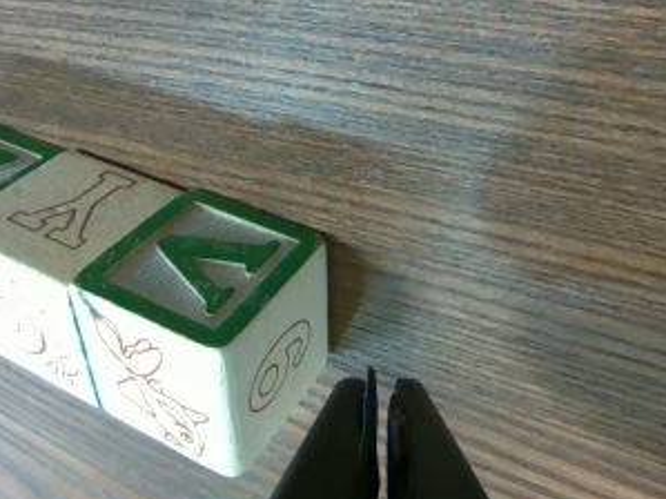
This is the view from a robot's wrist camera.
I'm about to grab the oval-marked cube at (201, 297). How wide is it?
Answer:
To grasp the oval-marked cube at (201, 297), the gripper must open about 42 mm.
